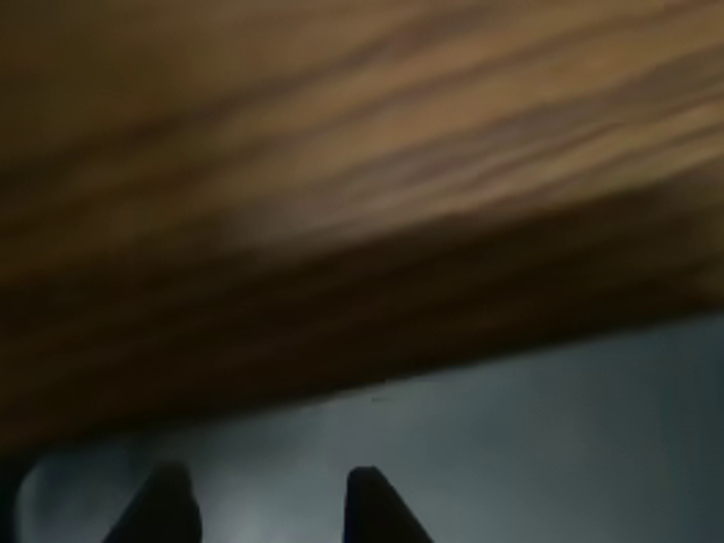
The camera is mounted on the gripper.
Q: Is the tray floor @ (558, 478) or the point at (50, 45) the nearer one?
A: The point at (50, 45)
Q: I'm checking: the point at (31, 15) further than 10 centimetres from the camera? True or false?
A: True
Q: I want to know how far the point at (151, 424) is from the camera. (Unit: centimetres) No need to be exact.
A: About 17 centimetres
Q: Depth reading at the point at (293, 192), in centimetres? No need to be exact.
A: About 18 centimetres
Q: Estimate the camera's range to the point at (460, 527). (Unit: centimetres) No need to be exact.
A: About 19 centimetres
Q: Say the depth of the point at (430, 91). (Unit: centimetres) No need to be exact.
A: About 19 centimetres
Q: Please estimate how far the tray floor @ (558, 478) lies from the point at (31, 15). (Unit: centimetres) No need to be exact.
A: About 14 centimetres
